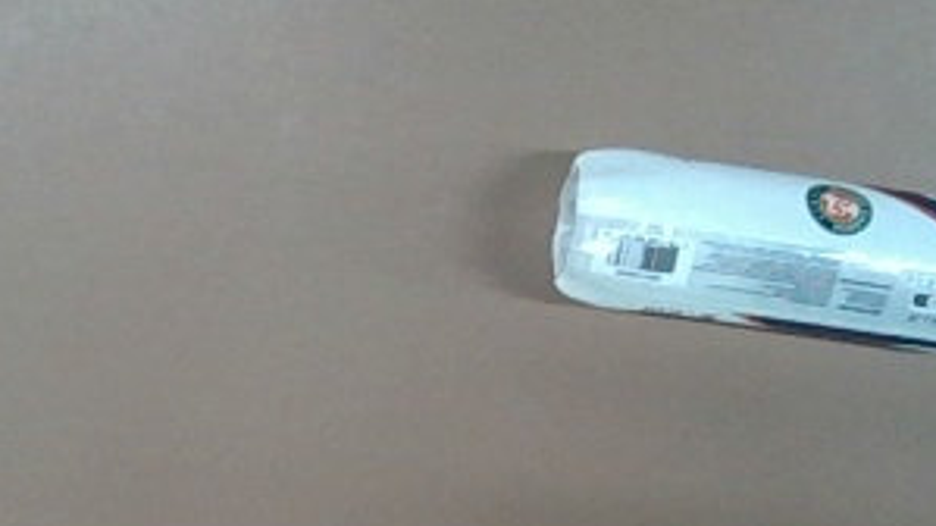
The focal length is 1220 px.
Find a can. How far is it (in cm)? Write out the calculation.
Position in the image: (671, 236)
Endpoints: (793, 330), (814, 178)
Size in pixels = √((814 - 793)² + (330 - 178)²) = 153 px
Physical size ≈ 7.0 cm
Depth = focal length × physical size / size in pixels = 1220 × 7.0 / 153 = 55.8 cm
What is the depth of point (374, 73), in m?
0.614
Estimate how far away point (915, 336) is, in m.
0.560
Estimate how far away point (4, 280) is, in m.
0.638
